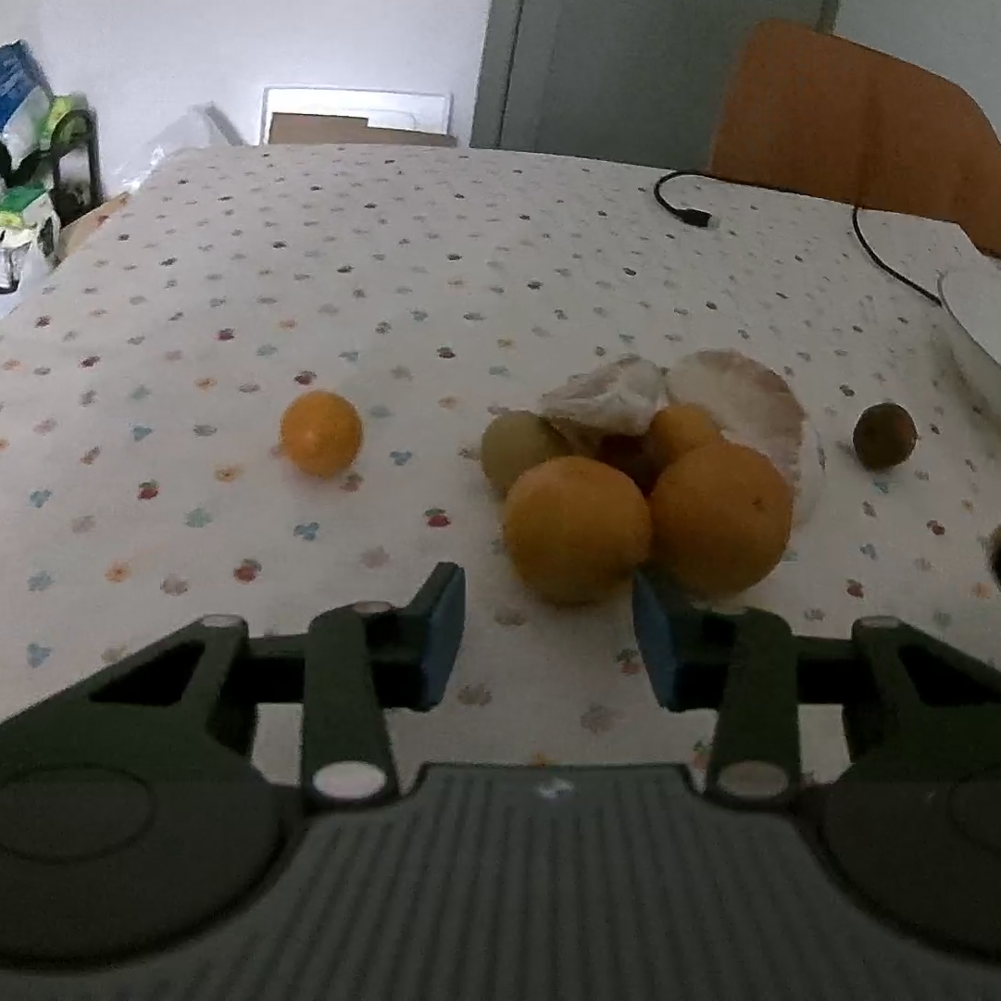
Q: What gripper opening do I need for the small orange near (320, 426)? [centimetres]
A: 2.5 centimetres
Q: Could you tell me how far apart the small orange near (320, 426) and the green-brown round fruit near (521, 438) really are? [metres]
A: 0.058 metres
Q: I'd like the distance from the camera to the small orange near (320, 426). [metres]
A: 0.189 metres
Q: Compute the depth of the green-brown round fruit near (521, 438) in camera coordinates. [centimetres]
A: 19.3 centimetres
